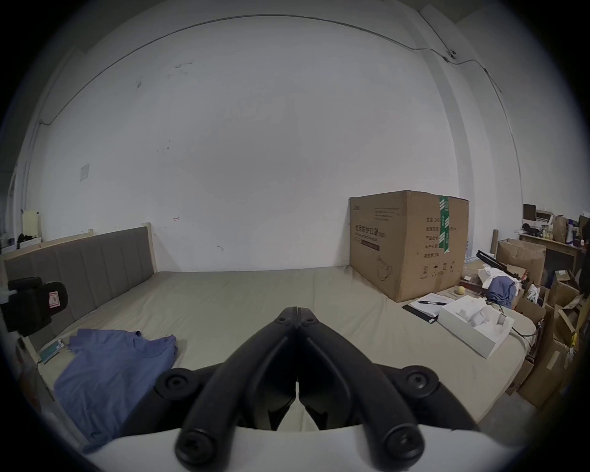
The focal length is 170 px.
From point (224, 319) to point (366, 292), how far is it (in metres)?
0.66

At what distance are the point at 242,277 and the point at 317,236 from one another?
571 millimetres

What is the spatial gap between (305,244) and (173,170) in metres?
1.11

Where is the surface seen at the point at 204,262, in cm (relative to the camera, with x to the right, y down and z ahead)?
(-64.5, 18.5, 113.6)

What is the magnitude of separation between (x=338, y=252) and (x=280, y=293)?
0.59 meters

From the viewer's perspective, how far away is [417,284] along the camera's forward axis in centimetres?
66.7

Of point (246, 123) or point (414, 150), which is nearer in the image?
point (246, 123)

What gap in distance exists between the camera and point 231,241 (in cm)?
114.3

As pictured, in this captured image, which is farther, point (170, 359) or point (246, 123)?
point (246, 123)

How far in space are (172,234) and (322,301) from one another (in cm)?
111.6

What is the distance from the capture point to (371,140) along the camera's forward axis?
3.760 feet

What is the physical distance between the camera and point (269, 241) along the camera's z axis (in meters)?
1.17

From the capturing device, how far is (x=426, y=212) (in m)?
0.62

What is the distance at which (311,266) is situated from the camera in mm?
1228

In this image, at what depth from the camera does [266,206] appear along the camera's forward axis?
114.3 centimetres

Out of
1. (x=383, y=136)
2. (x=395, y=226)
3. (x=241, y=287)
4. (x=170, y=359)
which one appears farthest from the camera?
(x=383, y=136)

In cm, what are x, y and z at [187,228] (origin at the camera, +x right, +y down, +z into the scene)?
(-75.7, -5.6, 109.2)

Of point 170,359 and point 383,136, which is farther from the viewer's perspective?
point 383,136

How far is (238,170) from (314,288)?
0.89 meters

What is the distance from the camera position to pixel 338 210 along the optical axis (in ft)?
3.95

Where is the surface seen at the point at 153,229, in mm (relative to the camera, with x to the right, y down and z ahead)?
(-1078, -56, 1048)

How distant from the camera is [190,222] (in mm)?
1089

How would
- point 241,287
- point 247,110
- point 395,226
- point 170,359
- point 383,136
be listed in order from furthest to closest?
point 383,136 > point 247,110 > point 241,287 > point 395,226 > point 170,359
